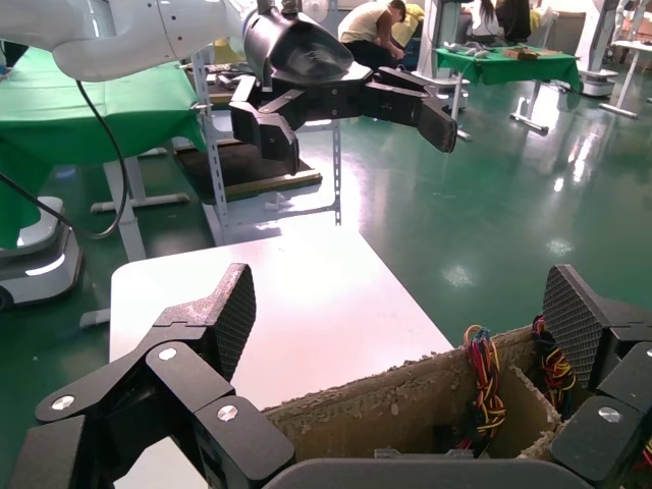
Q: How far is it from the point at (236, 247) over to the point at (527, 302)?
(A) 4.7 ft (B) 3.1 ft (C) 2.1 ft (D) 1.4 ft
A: A
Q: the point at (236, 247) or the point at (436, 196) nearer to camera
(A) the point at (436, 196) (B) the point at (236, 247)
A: B
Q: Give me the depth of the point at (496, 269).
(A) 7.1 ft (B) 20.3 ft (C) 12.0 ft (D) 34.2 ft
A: A
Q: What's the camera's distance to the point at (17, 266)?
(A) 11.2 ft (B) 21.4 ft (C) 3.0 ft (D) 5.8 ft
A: D
